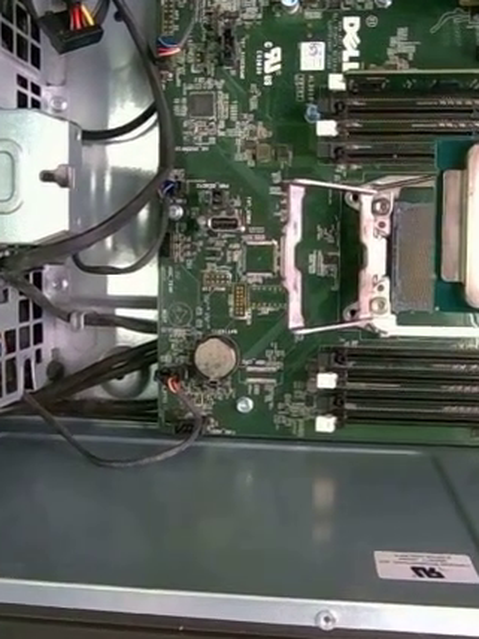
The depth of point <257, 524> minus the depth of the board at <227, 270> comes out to -8.3 centimetres.
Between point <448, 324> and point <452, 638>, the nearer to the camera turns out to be point <452, 638>.
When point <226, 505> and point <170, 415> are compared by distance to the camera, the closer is point <226, 505>.
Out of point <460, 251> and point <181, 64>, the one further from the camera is point <181, 64>.
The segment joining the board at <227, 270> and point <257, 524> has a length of 12.6 centimetres.
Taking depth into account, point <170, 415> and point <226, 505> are 8.7 centimetres apart.
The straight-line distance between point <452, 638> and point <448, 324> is 16.1 centimetres.
